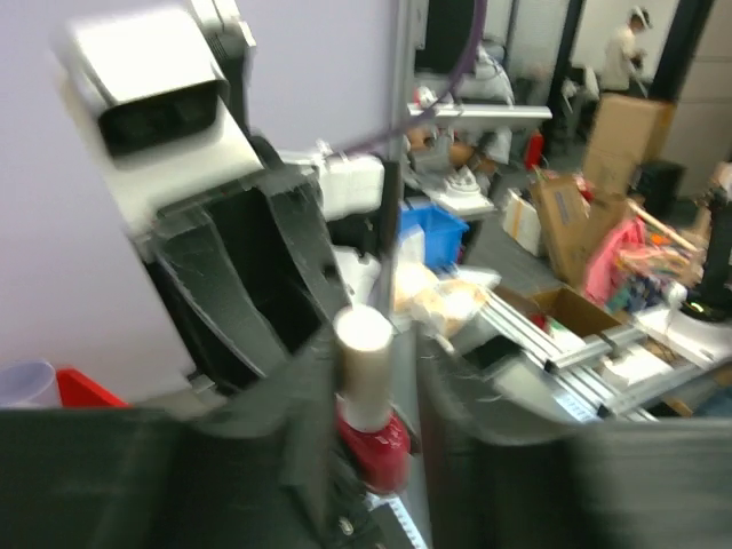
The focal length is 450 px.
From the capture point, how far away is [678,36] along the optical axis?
324.9 centimetres

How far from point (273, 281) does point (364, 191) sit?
306mm

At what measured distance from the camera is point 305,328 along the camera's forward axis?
0.189 meters

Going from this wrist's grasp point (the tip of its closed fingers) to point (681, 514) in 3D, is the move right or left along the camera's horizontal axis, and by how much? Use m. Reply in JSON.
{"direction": "right", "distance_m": 0.019}

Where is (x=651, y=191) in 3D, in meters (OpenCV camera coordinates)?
(2.138, -0.640, 3.385)

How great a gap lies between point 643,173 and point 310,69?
138.01 inches

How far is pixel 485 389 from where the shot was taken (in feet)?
0.290

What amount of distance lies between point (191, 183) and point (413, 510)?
558 millimetres

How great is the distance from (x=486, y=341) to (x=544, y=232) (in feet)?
6.875

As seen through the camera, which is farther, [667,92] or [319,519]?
[667,92]

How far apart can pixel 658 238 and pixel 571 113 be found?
2325mm

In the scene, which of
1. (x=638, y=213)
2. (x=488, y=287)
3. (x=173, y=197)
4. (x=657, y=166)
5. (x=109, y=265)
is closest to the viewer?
(x=173, y=197)

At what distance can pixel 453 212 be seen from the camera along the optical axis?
4.620 ft

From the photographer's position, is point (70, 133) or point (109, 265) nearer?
point (70, 133)

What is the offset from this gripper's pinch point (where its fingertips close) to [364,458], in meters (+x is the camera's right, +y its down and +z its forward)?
(-0.004, 0.043, 0.002)

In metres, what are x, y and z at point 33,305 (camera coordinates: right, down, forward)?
(-0.490, 0.045, 0.639)

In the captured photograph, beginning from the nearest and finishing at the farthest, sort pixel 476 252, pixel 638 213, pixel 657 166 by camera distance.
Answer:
pixel 638 213 < pixel 476 252 < pixel 657 166

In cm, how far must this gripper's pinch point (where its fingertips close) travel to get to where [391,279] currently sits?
75.0

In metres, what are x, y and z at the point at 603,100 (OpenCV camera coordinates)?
(1.901, -1.438, 3.634)

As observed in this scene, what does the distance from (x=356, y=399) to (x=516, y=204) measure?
10.953 feet

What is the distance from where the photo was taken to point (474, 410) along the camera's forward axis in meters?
0.077

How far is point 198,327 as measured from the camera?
0.549ft

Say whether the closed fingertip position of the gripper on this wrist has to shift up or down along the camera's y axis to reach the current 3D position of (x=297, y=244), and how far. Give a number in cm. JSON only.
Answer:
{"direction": "up", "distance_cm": 3.1}

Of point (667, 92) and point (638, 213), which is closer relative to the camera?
point (638, 213)

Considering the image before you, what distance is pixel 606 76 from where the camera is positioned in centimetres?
395.2

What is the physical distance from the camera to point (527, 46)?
12.360ft

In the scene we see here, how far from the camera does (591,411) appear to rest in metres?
0.757
